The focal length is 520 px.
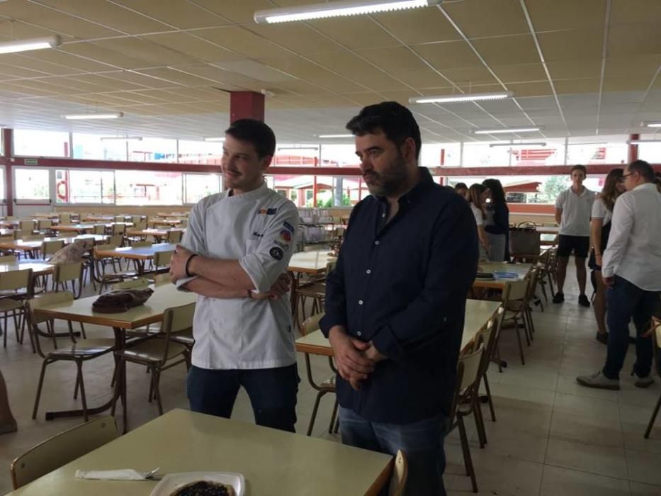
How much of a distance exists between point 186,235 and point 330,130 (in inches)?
472

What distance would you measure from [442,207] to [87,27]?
521 cm

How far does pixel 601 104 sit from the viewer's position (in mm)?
9297

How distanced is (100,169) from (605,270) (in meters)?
15.5

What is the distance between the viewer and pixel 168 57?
633 cm

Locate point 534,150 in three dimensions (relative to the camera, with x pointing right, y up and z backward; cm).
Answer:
(651, 311, -1667)

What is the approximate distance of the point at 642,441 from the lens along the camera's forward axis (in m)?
3.14

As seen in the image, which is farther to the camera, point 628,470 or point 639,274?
point 639,274

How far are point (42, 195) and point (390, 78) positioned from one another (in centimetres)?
1260

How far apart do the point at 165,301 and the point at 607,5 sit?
14.0 feet

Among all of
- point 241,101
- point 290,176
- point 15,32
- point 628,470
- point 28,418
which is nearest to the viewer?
point 628,470

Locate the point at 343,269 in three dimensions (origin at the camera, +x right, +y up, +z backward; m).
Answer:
(0.04, -0.07, -1.70)

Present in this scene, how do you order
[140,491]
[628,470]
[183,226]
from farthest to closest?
[183,226] → [628,470] → [140,491]

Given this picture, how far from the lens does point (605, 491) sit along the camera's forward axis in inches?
103

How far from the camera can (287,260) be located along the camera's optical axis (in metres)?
1.88

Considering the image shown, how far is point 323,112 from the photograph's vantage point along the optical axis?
34.7 ft

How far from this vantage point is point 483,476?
2.75 m

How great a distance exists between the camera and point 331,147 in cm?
1816

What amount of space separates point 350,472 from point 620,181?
448 cm

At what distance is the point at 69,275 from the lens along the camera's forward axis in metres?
5.04

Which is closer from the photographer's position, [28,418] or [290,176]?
[28,418]

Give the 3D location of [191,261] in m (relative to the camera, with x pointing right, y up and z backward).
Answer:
(-0.49, -0.05, -1.83)

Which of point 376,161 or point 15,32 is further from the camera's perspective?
point 15,32
